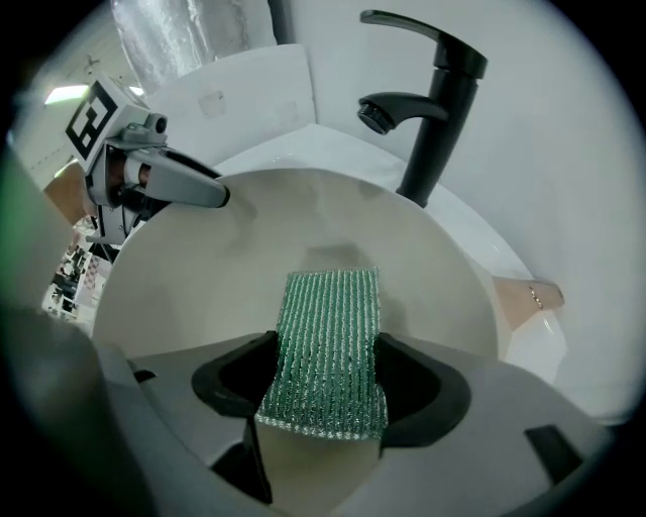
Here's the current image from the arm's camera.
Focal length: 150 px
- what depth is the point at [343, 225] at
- Somewhere near 7.2 inches.
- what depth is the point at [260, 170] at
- Somewhere near 6.0 inches.
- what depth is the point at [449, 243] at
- Somewhere near 4.7 inches.
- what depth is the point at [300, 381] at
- Somewhere near 2.9 inches.
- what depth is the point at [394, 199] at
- Somewhere near 6.1 inches.
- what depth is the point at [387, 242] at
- Somewhere near 6.6 inches.
